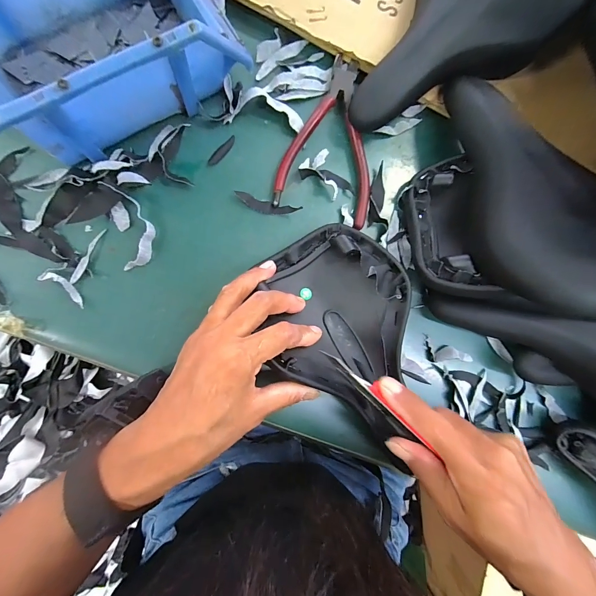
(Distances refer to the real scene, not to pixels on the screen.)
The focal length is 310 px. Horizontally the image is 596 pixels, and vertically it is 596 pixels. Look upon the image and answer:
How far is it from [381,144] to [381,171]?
26mm

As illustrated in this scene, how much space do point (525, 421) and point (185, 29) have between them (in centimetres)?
43.1

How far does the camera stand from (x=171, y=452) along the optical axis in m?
0.175

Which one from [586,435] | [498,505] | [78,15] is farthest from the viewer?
[586,435]

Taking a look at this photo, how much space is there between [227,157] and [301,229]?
3.57 inches

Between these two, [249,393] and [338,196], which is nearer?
[249,393]

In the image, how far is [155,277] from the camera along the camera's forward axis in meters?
0.265

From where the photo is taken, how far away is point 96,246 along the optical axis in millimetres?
254

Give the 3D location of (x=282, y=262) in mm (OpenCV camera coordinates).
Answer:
(-13, -30, 261)

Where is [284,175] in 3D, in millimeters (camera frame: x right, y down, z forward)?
(-12, -107, 270)

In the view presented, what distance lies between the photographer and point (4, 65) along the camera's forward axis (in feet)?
0.801

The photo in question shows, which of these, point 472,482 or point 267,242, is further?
point 267,242

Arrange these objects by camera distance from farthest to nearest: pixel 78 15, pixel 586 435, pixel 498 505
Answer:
pixel 586 435, pixel 78 15, pixel 498 505

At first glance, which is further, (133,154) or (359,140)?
(359,140)

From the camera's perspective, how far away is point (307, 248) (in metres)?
0.266

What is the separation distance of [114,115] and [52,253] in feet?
0.384

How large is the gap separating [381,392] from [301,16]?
318 mm

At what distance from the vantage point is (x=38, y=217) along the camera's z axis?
9.69 inches

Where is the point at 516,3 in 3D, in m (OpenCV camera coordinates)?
(0.172, -0.232, 0.242)

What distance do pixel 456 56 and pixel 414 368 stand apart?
270mm

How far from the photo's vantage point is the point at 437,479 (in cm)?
20.2

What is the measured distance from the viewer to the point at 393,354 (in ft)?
0.834

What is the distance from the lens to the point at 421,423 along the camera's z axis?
0.189 metres
